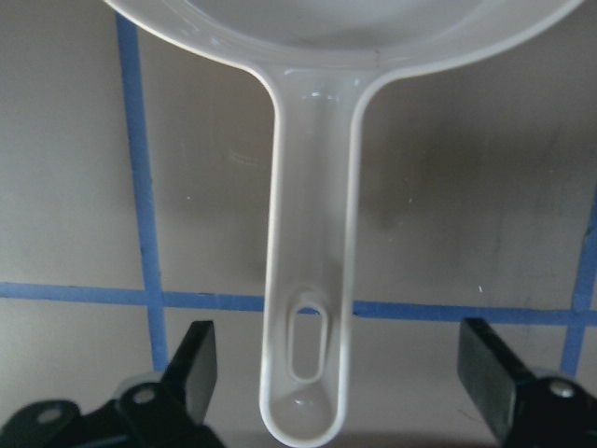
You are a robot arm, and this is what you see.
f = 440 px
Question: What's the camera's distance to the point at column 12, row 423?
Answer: about 8.9 centimeters

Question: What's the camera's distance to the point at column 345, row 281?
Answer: about 18.9 centimeters

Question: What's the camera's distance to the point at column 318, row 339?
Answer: about 25.1 centimeters

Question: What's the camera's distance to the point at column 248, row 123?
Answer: about 21.6 centimeters

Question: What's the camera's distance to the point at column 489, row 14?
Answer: about 19.5 centimeters

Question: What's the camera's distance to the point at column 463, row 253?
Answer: about 23.1 centimeters

